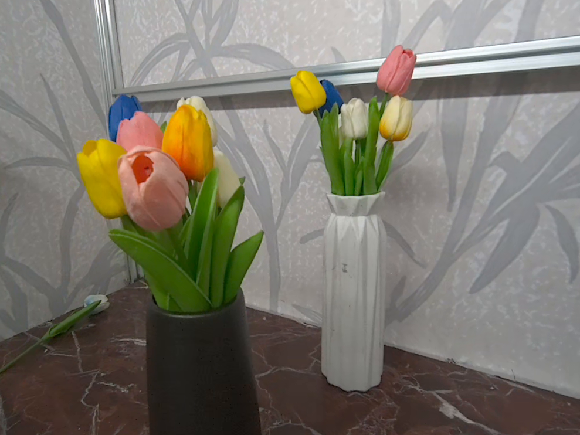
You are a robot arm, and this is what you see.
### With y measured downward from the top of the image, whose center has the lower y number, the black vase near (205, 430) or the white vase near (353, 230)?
the white vase

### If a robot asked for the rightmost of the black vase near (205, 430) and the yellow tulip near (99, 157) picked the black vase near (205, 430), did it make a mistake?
no

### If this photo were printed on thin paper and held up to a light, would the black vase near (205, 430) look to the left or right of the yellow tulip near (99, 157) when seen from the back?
left

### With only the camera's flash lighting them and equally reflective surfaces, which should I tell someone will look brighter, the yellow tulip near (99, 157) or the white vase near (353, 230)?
the yellow tulip

